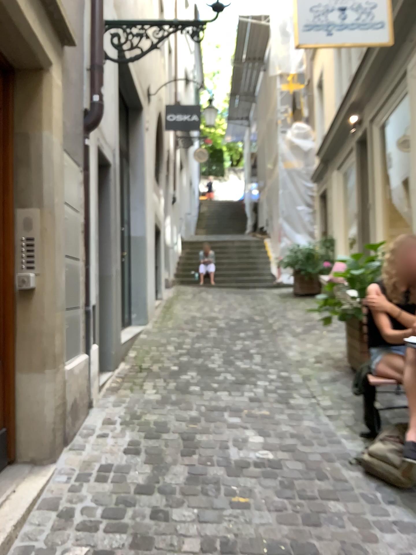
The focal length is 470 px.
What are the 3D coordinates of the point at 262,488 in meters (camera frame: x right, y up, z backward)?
(0.26, -1.05, -2.32)

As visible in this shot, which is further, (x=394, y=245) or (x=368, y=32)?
(x=368, y=32)

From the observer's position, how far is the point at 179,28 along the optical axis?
3.74 m

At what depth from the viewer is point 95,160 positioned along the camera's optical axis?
11.5ft

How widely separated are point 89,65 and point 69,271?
1.51m

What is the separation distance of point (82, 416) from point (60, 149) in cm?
167

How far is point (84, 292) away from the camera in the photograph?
3.27 metres

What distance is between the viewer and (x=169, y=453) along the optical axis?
8.64 ft

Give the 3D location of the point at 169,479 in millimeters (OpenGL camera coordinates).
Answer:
(-201, -1024, -2352)

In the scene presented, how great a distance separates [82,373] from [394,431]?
195 centimetres

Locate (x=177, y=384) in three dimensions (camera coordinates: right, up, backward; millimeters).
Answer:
(-264, -912, -3947)

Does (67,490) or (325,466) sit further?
(325,466)

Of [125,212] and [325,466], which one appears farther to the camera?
[125,212]

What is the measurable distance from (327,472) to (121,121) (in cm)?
383

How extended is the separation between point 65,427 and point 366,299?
195cm

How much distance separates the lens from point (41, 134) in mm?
2502

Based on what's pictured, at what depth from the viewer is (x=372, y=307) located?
9.18 feet

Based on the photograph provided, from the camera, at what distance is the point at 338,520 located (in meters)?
2.08

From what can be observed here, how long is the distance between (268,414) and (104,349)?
1.52 meters

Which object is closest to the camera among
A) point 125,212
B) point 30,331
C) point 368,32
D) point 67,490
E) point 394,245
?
point 67,490

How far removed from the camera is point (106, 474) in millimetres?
2377

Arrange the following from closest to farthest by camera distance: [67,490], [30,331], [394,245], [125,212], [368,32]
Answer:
[67,490]
[30,331]
[394,245]
[368,32]
[125,212]

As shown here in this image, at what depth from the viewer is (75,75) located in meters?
3.11
